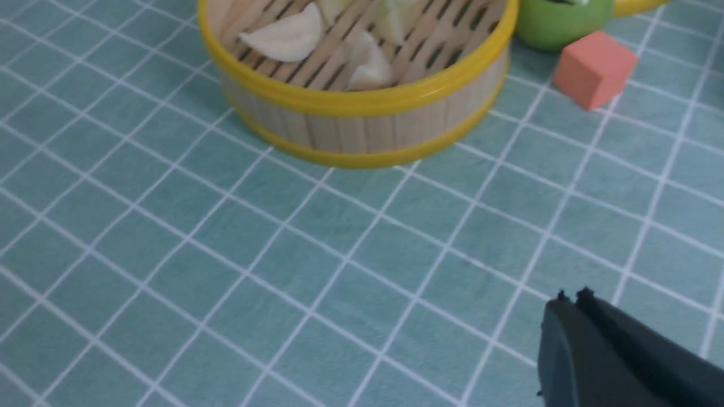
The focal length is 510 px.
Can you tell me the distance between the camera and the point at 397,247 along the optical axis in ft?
1.08

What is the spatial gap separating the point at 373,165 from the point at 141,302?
6.85 inches

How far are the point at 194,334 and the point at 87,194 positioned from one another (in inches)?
5.77

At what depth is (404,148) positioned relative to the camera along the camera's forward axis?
356 mm

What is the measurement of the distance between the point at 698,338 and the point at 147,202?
355mm

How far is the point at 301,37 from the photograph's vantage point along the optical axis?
38.8 centimetres

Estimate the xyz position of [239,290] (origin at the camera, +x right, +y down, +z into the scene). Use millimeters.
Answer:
(-82, 48, 317)

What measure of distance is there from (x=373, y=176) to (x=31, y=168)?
0.26m

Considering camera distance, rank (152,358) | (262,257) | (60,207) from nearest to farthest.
(152,358)
(262,257)
(60,207)

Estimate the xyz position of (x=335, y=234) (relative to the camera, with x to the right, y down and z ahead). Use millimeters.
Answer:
(-24, 14, 336)

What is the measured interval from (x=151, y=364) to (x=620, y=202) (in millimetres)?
307

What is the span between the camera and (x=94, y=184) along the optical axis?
373mm

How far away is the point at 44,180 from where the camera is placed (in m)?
0.38

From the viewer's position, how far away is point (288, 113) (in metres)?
0.33

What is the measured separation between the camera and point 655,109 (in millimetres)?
384

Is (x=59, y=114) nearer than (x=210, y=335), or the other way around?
(x=210, y=335)

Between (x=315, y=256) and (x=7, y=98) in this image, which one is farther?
(x=7, y=98)

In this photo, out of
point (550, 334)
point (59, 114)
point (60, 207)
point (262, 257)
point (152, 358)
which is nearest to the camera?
point (550, 334)

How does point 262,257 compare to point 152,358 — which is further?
point 262,257

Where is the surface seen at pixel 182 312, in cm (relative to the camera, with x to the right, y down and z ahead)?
(-11.5, 6.0, 31.2)

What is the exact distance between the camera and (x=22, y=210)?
0.36m

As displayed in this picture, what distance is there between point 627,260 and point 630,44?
0.693 feet

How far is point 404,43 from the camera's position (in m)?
0.38
